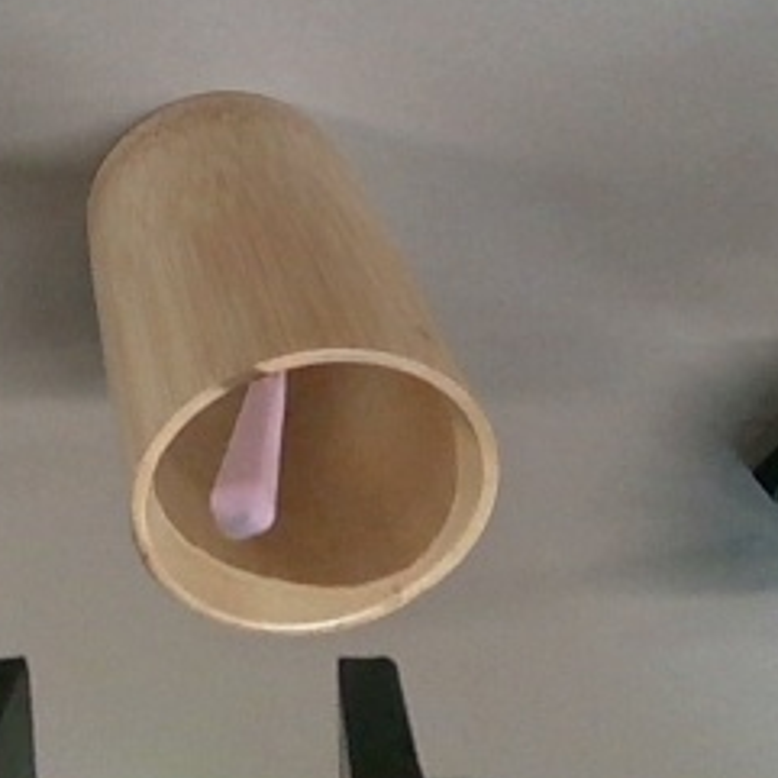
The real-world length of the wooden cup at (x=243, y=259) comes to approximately 14.2cm.
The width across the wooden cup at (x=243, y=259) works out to 7.1cm.
